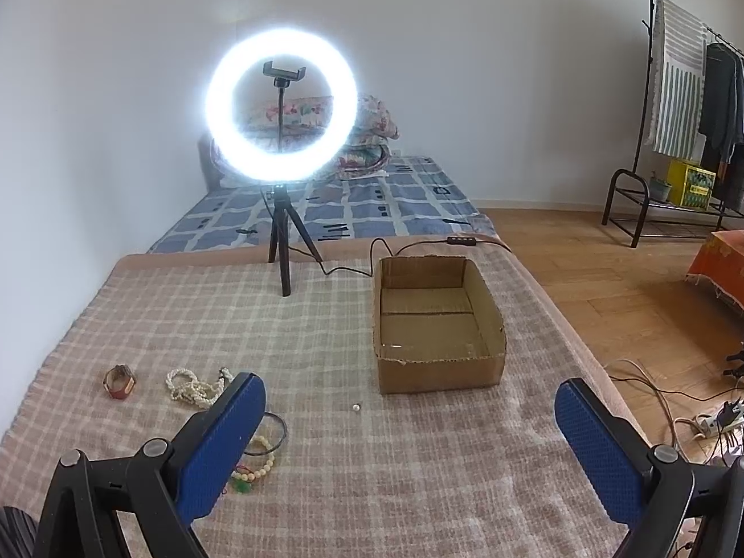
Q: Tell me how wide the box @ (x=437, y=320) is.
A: 19.7 cm, roughly.
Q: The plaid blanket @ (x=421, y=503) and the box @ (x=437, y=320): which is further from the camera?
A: My answer is the box.
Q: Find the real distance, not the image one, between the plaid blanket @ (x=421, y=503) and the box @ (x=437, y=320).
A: approx 30.9 cm
